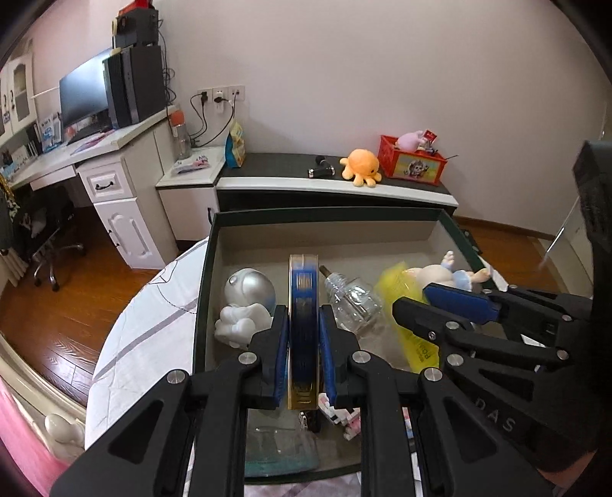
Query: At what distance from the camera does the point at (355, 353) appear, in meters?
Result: 0.079 meters
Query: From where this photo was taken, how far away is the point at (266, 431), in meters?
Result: 0.141 meters
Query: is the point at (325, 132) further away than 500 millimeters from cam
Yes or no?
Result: yes
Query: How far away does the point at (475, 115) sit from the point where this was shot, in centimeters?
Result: 95.3 centimeters
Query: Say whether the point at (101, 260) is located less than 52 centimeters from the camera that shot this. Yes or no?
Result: no
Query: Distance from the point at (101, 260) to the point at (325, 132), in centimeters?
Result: 155.5 centimeters
